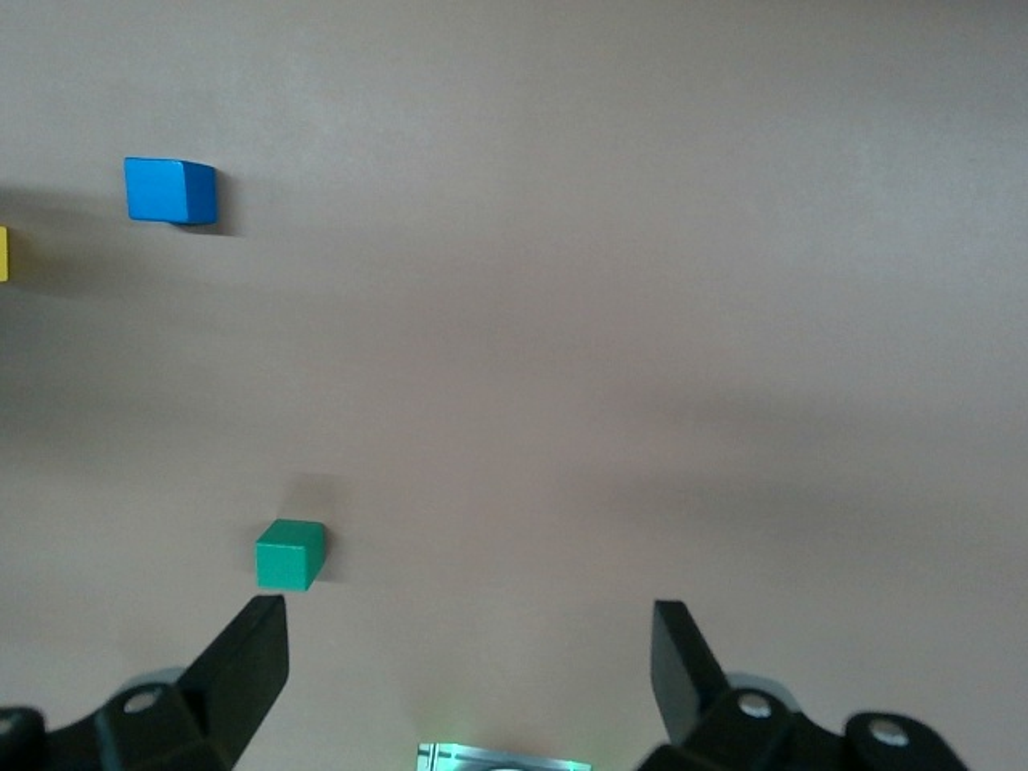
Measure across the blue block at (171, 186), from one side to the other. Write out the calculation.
Real span ~ 4.9 cm
Edge pixels: (171, 159), (171, 222)
Span in pixels = 222 - 159 = 63 px
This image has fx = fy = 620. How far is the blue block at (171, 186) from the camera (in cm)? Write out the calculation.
Distance = focal length * real span / span in pixels = 620 * 4.9 / 63 = 48.2 cm
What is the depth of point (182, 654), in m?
0.676
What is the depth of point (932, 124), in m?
0.522
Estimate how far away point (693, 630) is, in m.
0.135
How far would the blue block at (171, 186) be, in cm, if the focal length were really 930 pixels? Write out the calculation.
Distance = focal length * real span / span in pixels = 930 * 4.9 / 63 = 72.3 cm
